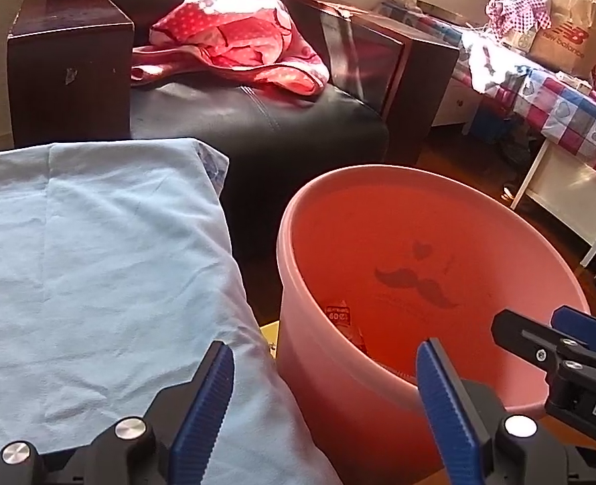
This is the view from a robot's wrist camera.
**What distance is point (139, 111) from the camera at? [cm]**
Depth: 66.4 centimeters.

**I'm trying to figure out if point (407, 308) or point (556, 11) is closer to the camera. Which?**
point (407, 308)

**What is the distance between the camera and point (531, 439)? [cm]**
About 6.7 centimeters from the camera.

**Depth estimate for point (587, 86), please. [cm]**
117.3 centimeters.

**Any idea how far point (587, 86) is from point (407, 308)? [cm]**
The distance is about 138.5 centimeters.

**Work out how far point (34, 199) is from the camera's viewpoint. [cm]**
Point (34, 199) sits about 27.3 centimeters away.

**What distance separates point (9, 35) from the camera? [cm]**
It's 38.8 centimeters away.

